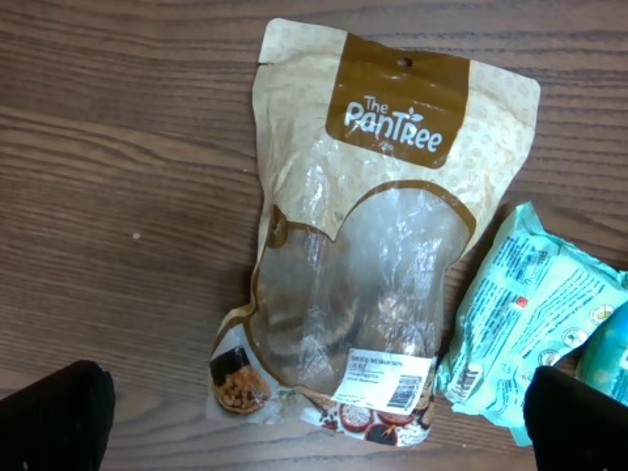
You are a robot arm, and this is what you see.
**Question:** Ignoring left and right, is the white printed label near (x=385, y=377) up or down from the teal packet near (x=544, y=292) in the picture?
**Answer:** down

**Question:** which direction does the teal packet need to be dragged to reach the white printed label, right or left?
**Answer:** left

**Question:** If the gripper moves 6 centimetres forward, will its fingertips overshoot the teal packet? Return a boolean.
**Answer:** False

